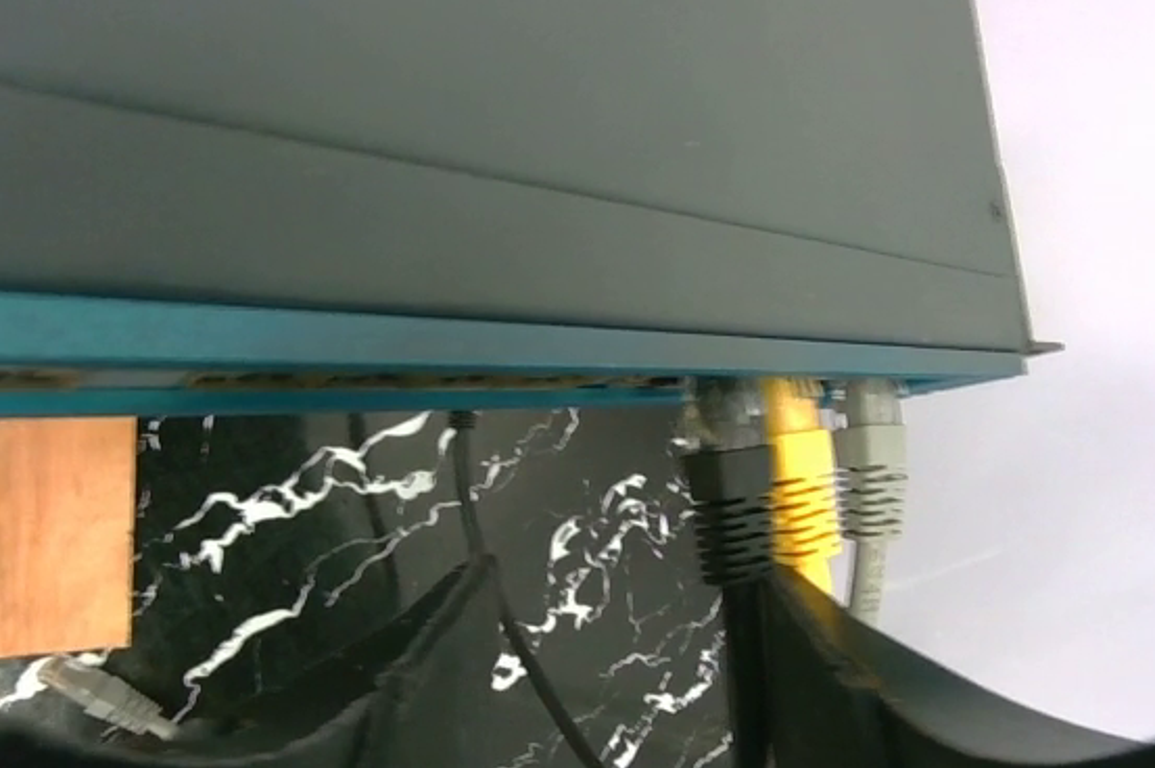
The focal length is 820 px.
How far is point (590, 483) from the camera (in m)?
0.462
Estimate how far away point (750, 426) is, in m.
0.133
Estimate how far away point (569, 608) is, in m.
0.447
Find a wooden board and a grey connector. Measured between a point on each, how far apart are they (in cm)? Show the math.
Wooden board: at (44, 481), depth ≈ 30.5 cm
Grey connector: at (109, 700), depth ≈ 31.9 cm
Offset across the image ≈ 8.8 cm
Depth offset = 31.9 − 30.5 = 1.4 cm
Distance = √(offset across the image² + depth offset²) = √(8.8² + 1.4²) = 8.9 cm
